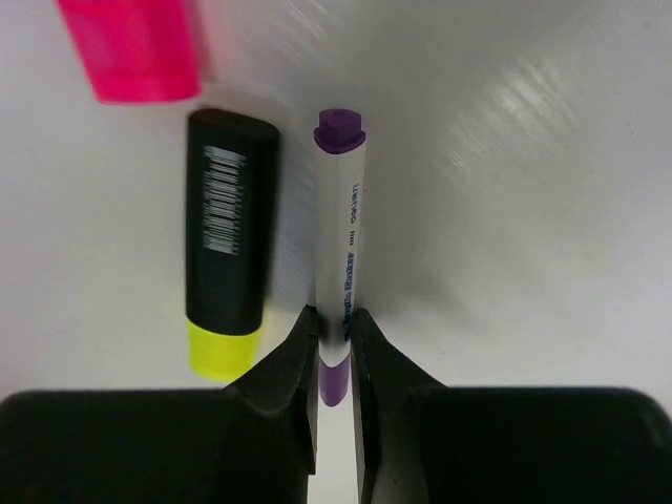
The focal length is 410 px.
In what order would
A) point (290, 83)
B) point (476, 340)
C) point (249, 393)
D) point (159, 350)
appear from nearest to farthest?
point (249, 393), point (290, 83), point (476, 340), point (159, 350)

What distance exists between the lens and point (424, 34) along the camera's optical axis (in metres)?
0.09

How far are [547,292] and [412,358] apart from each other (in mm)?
56

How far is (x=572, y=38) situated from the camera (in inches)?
3.36

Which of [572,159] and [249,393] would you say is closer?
[249,393]

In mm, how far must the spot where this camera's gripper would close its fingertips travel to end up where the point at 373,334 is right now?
36

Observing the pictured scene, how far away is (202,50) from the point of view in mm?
97

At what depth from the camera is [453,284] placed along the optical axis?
0.13m

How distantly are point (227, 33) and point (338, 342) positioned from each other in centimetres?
10.1

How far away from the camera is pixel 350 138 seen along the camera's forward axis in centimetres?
10.2

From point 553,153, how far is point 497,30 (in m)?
0.03

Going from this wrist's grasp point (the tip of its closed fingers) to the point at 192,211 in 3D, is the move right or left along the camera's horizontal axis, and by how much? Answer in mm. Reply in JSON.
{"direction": "left", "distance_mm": 39}

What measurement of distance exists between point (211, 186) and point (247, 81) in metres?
0.03

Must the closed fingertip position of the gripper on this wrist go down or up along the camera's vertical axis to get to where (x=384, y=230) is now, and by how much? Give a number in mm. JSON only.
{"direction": "up", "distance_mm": 29}

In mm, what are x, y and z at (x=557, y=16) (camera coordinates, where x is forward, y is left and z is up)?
(83, -44, 49)

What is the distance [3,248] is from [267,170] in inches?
4.58

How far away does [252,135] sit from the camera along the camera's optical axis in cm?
10.1

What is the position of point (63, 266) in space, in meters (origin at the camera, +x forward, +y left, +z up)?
(0.154, 0.105, -0.003)

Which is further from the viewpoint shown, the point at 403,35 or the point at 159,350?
the point at 159,350

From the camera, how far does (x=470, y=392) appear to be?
0.112 feet

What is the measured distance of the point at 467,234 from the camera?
120 millimetres

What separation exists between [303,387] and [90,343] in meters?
0.15

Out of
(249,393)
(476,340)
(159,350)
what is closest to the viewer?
(249,393)

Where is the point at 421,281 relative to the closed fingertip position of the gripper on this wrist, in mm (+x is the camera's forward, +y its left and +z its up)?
(-15, -28, 14)

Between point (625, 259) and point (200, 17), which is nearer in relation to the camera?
point (200, 17)

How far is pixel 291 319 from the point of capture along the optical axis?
0.16m

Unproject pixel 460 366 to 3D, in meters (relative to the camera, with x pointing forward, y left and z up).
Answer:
(0.160, -0.045, -0.043)
